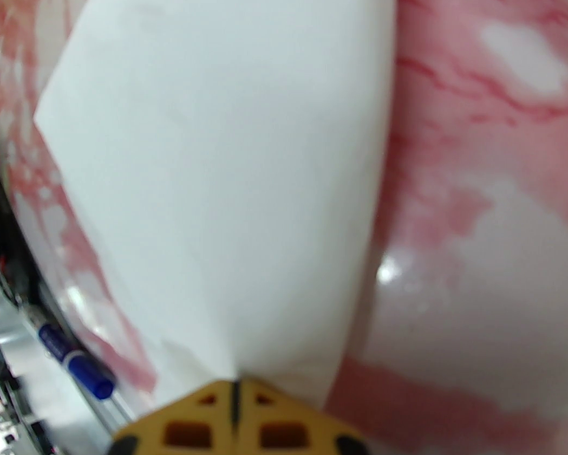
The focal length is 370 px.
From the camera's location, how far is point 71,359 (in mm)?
170

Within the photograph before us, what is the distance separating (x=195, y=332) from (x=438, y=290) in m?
0.072

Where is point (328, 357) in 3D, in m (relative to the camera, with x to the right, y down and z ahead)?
(0.011, 0.030, 0.079)

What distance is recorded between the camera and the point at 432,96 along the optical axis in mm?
58

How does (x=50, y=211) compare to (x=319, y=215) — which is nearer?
(x=319, y=215)

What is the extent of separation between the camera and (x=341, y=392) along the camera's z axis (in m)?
0.082

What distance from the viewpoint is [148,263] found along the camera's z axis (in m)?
0.113

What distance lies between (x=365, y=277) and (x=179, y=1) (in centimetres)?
8.5

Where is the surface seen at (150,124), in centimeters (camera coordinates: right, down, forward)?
(-3.8, -3.0, 9.7)

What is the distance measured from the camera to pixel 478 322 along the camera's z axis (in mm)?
60

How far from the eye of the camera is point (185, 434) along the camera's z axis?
0.069 metres

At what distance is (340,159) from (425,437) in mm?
68

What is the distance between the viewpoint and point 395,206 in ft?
0.220

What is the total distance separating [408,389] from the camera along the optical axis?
0.071m

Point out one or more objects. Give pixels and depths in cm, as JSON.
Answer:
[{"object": "paper napkin", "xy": [218, 149], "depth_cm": 8.3}]

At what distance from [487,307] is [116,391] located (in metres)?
0.186

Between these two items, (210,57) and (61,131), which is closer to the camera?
(210,57)

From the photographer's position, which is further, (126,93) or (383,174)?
(126,93)
